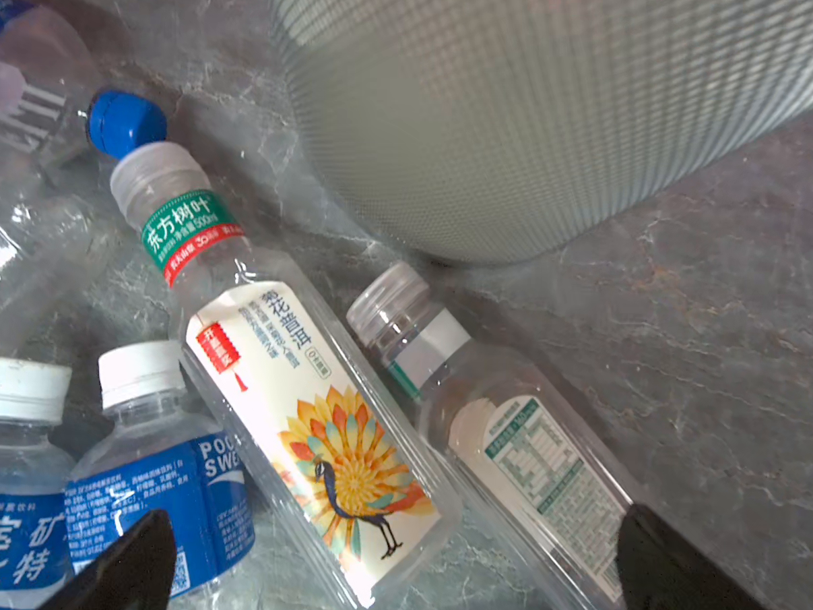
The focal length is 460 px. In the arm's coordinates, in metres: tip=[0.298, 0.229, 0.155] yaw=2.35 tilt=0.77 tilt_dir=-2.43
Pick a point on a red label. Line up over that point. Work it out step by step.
Red label: at (216, 346)
Spot straight below the gripper: (371, 489)
Offset right in the picture ~ -0.060 m
Offset up in the picture ~ 0.049 m
Picture right, in the arm's axes = (cos(yaw), sin(yaw)) = (cos(2.35), sin(2.35)) = (-0.703, 0.711)
Picture up, in the arm's axes = (-sin(yaw), cos(yaw)) = (-0.711, -0.703)
Move = offset right * picture right + offset up * picture up = -0.060 * (-0.703, 0.711) + 0.049 * (-0.711, -0.703) = (0.007, -0.077) m
New position = tip + move = (0.298, 0.229) + (0.007, -0.077) = (0.305, 0.152) m
Length of the move = sqrt(0.007**2 + (-0.077)**2) = 0.077 m
Lined up to begin with (within 0.02 m)? 0.077 >= 0.02, so no
